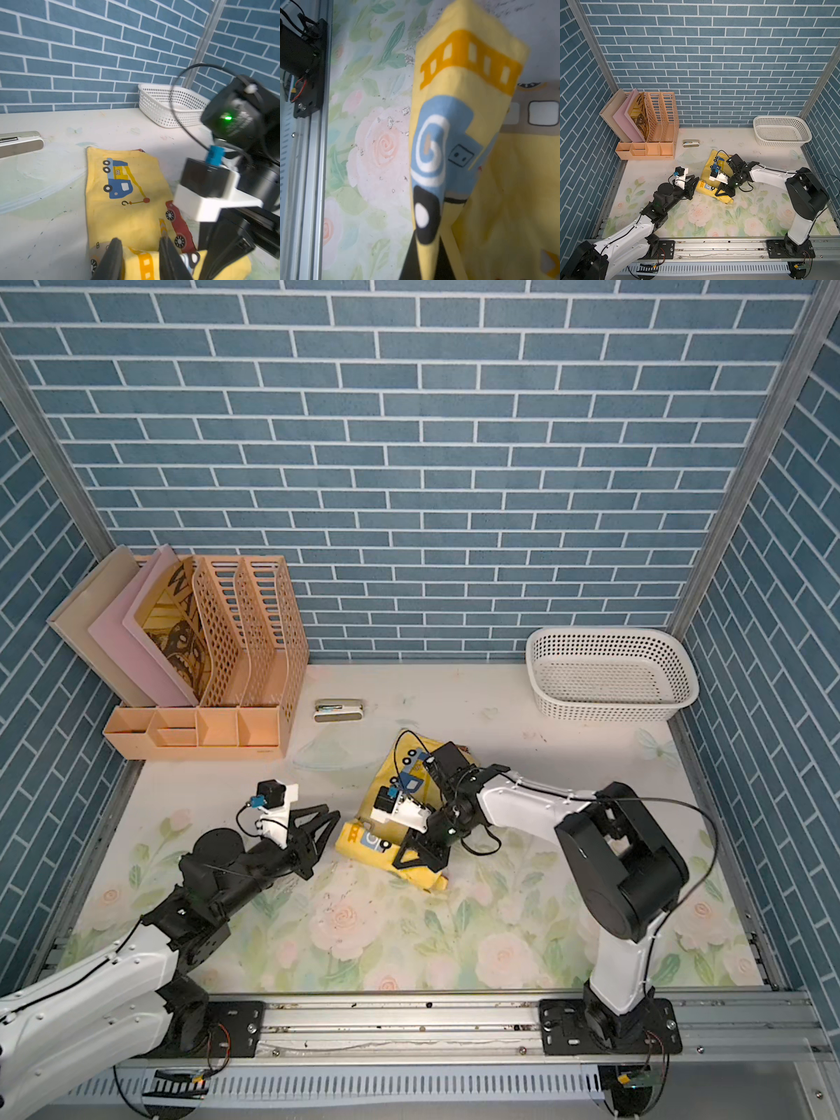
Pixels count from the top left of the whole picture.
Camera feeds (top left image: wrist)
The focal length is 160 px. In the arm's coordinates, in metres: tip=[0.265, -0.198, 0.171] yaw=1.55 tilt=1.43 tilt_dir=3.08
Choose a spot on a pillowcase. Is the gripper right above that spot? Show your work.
Pillowcase: at (127, 218)
Going straight down, the gripper lands at: (135, 248)
Gap right in the picture: about 0.020 m, after correcting for the viewing angle (in raw pixels, the point is left of the landing spot)
Gap up in the picture: about 0.114 m
Picture right, in the arm's axes = (cos(yaw), sin(yaw)) = (cos(1.55), sin(1.55)) = (0.021, 1.000)
Picture up, in the arm's axes = (-sin(yaw), cos(yaw)) = (-1.000, 0.021)
Move = gap right * picture right + gap up * picture up = 0.020 * (0.021, 1.000) + 0.114 * (-1.000, 0.021) = (-0.114, 0.022) m
Goal = tip + move = (0.265, -0.198) + (-0.114, 0.022) = (0.151, -0.176) m
Distance to move = sqrt((-0.114)^2 + 0.022^2) = 0.116 m
Lined up (within 0.02 m)? 0.116 >= 0.02, so no
